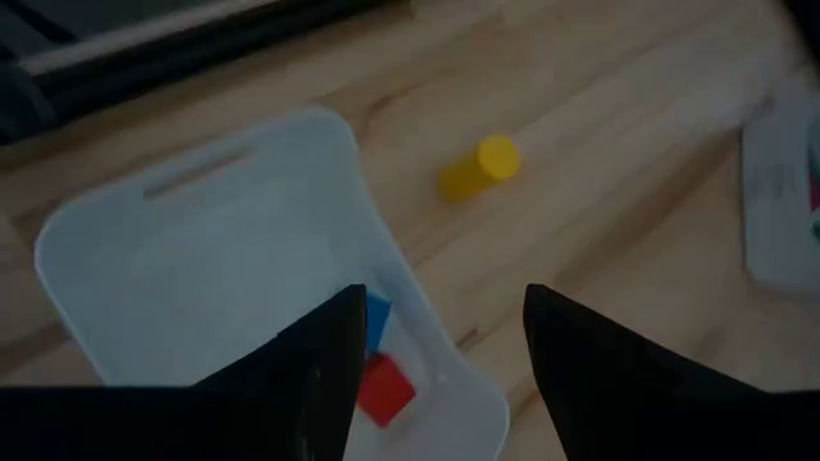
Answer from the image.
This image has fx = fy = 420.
(1) Give the 3D distance separating the red cube seen at (386,388) and the yellow cylinder seen at (488,167). Roughly is fine.
Solution: 15 cm
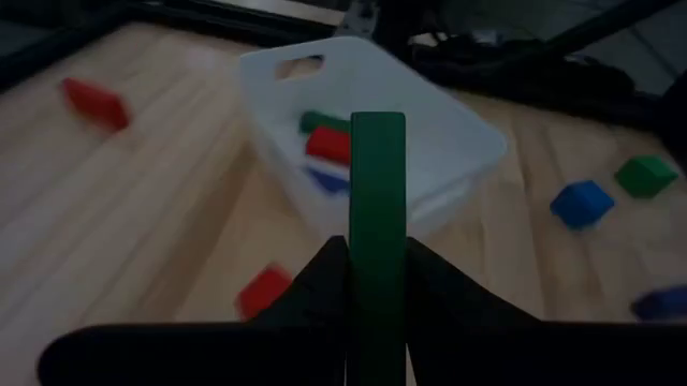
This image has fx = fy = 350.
(2) Give the 3D distance separating the red cube seen at (271,283) and the small blue cube seen at (583,203). Roughly is fine.
Solution: 27 cm
